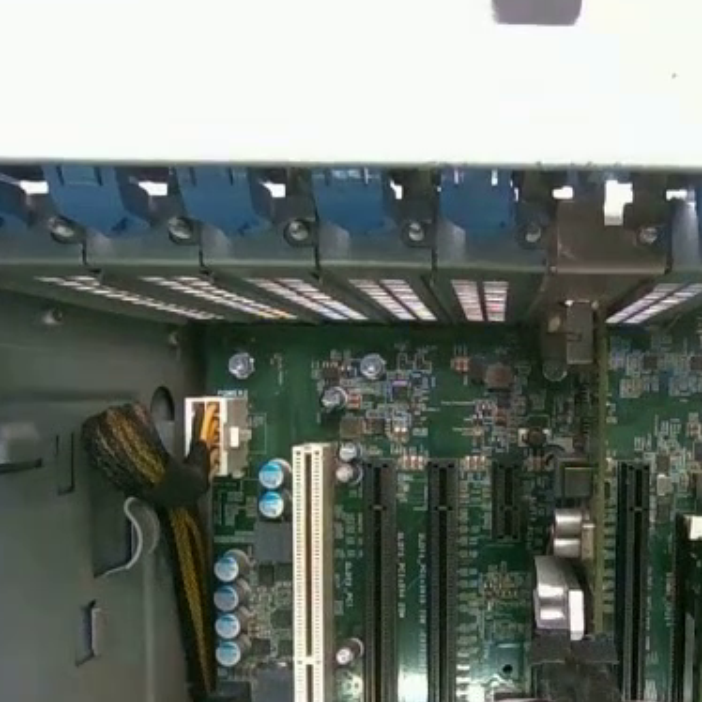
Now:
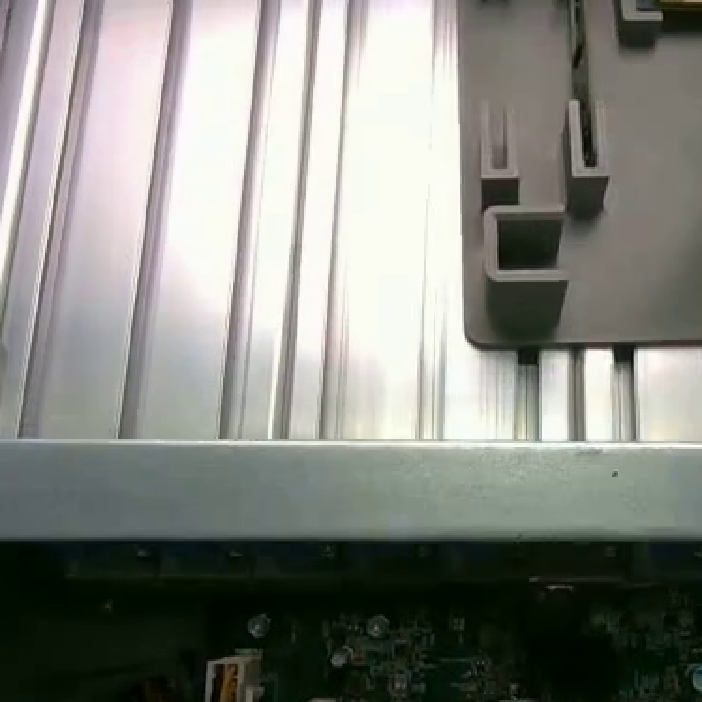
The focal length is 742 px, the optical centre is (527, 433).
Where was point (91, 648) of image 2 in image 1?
[35, 365]
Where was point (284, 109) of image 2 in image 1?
out of view
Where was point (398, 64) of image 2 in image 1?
out of view
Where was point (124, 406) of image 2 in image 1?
hidden
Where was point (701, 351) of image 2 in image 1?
out of view
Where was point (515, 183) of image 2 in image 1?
out of view
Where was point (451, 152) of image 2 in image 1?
out of view
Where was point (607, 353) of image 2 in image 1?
hidden
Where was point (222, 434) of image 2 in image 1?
hidden
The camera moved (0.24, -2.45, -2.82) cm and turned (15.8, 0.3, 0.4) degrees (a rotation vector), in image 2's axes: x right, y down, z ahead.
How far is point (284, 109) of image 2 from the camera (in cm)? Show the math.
Match in image 1: out of view, so can't triangulate
Estimated depth ≈ 33.6 cm
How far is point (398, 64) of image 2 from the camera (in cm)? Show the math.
Match in image 1: out of view, so can't triangulate
Estimated depth ≈ 34.5 cm
